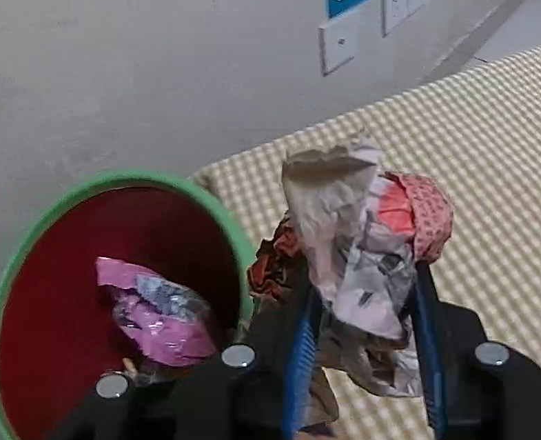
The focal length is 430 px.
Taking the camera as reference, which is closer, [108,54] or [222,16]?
[108,54]

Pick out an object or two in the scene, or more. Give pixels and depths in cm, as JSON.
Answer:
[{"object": "pink wrapper", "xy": [158, 321], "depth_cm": 36.4}, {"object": "green-rimmed red bin", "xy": [108, 287], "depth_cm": 35.4}]

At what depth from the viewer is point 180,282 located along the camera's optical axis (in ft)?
1.29

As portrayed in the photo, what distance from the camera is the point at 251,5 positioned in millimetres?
483

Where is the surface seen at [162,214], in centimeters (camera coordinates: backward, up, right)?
(-33.9, 0.3, -8.9)

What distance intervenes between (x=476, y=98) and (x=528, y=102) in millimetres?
54

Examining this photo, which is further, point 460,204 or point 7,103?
point 7,103

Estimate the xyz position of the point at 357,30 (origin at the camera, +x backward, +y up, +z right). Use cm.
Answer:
(-65.8, 32.1, 13.9)

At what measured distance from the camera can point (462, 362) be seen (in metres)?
0.07

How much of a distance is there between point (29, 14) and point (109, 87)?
124 millimetres

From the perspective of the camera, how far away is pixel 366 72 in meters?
0.75

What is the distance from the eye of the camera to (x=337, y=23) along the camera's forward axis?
0.62 m

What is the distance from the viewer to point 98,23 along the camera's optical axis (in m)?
0.36

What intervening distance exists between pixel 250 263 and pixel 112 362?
24.4 centimetres

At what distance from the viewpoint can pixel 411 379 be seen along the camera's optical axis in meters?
0.12

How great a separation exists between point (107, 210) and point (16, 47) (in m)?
0.17

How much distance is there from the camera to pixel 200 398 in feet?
0.24
